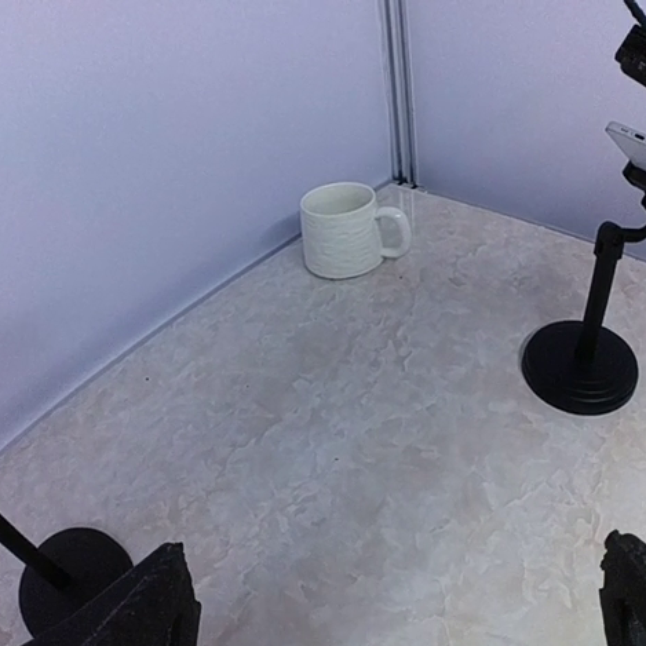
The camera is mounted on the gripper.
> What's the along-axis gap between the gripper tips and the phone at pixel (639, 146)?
approximately 26.2 centimeters
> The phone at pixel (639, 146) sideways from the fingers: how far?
17.7 centimeters right
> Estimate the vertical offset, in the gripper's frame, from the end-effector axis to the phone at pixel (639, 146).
7.4 centimeters up
